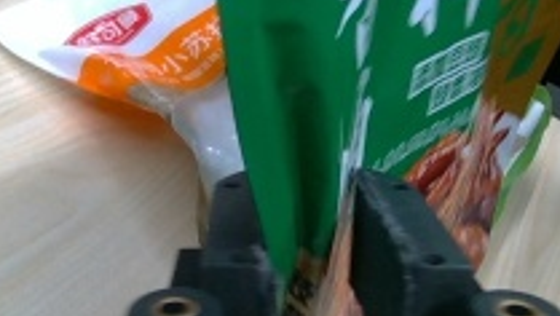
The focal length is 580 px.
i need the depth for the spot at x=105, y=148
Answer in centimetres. About 24.7 cm.
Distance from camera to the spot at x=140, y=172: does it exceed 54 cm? Nope.
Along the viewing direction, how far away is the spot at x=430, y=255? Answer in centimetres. About 7.9 cm.
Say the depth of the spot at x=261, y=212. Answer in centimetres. About 8.1 cm.
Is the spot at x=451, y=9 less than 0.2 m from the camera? Yep.
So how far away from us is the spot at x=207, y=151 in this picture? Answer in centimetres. About 21.5 cm.
